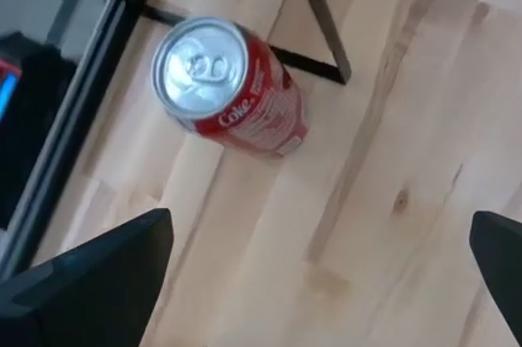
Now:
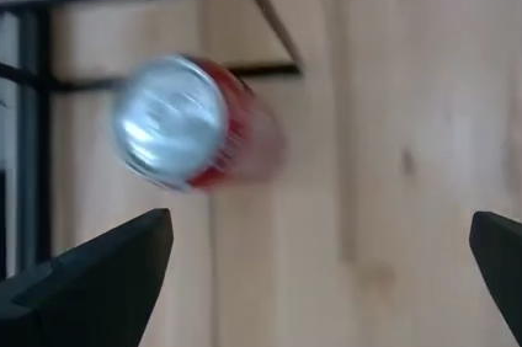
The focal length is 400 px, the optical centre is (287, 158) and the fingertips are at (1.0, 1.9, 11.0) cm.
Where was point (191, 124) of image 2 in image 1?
[216, 79]
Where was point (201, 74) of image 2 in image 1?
[241, 43]
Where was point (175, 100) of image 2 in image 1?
[212, 55]
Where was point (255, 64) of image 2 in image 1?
[304, 56]
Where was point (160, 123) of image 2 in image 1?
[193, 68]
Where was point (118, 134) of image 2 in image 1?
[158, 64]
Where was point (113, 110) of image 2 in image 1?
[163, 44]
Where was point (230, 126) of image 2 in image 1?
[243, 92]
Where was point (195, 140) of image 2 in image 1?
[214, 93]
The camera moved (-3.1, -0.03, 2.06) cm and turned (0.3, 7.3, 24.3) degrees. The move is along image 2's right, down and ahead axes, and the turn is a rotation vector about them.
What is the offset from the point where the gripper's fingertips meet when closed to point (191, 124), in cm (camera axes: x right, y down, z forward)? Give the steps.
In image 1: (216, 79)
Lens distortion: small
Without the rotation = (216, 79) rotated by (-0.3, -7.3, -24.3) degrees = (136, 127)
Disparity in x = 136 − 191 = -55 px
Pixels from centre = 136 − 287 = -151 px
Depth = (focal length × move right − pixels from centre × move ahead) ÷ disparity = (400 × (-3.1) − (-151) × 2.06) ÷ (-55) = (-1240 − (-311.06)) ÷ (-55) = -928.94 ÷ (-55) = 16.9 cm
Right of the camera = (x − centre x) × depth ÷ focal length = (191 − 287) × 16.9 ÷ 400 = -4.1 cm
Down from the camera = (y − centre y) × depth ÷ focal length = (124 − 158) × 16.9 ÷ 400 = -1.4 cm
Offset = (right, down, depth) − fingertips = (-4.1, -1.4, 16.9) − (1.0, 1.9, 11.0) = (-5.1, -3.3, 5.9) cm
Between the fingers? no
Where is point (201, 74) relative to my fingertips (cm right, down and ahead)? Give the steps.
In image 1: (241, 43)
Lens distortion: small
Without the rotation = (241, 43) rotated by (-0.3, -7.3, -24.3) degrees = (145, 83)
Disparity in x = 145 − 201 = -56 px
Pixels from centre = 145 − 287 = -142 px
Depth = (focal length × move right − pixels from centre × move ahead) ÷ disparity = (400 × (-3.1) − (-142) × 2.06) ÷ (-56) = (-1240 − (-292.52)) ÷ (-56) = -947.48 ÷ (-56) = 16.9 cm
Right of the camera = (x − centre x) × depth ÷ focal length = (201 − 287) × 16.9 ÷ 400 = -3.6 cm
Down from the camera = (y − centre y) × depth ÷ focal length = (74 − 158) × 16.9 ÷ 400 = -3.5 cm
Offset = (right, down, depth) − fingertips = (-3.6, -3.5, 16.9) − (1.0, 1.9, 11.0) = (-4.6, -5.4, 5.9) cm
Between the fingers? no
